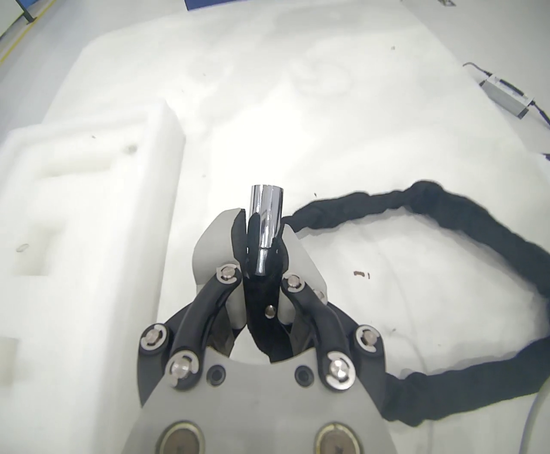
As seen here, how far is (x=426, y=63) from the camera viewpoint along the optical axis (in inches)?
9.58

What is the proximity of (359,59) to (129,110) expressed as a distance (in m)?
0.288

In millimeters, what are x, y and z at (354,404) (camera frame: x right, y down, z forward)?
(25, 47, 53)

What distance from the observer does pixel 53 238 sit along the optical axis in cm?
16.8

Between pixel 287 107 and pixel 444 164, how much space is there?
172mm

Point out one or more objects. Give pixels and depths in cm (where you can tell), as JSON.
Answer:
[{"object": "black fabric-covered chain", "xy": [473, 215]}, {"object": "white foam tray", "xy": [107, 142], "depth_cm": 19.8}]

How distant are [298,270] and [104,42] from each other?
57.2 cm

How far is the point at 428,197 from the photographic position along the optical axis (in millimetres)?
156

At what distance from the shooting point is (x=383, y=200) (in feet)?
0.549

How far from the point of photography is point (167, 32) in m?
0.343

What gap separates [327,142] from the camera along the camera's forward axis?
20.9 centimetres

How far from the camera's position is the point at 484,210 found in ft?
0.456

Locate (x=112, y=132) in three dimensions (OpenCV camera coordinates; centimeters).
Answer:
(-15.3, -10.1, 20.1)

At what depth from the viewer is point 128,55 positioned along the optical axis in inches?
12.89

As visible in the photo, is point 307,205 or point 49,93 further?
point 49,93

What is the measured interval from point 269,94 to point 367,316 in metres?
0.260

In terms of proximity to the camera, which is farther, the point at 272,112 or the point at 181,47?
the point at 181,47

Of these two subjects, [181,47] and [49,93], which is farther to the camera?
[49,93]
